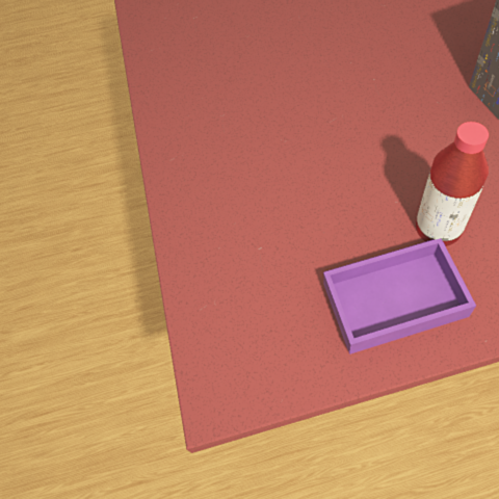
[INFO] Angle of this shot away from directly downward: 31 degrees
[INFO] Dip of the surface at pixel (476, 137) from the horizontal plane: 0 degrees
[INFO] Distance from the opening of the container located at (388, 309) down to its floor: 2.6 cm
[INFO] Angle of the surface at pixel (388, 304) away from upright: 90 degrees
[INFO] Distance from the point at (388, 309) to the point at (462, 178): 17.1 cm
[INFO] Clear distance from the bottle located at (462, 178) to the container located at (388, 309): 0.7 cm
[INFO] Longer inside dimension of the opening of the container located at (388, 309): 13.5 cm
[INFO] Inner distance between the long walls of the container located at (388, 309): 8.1 cm
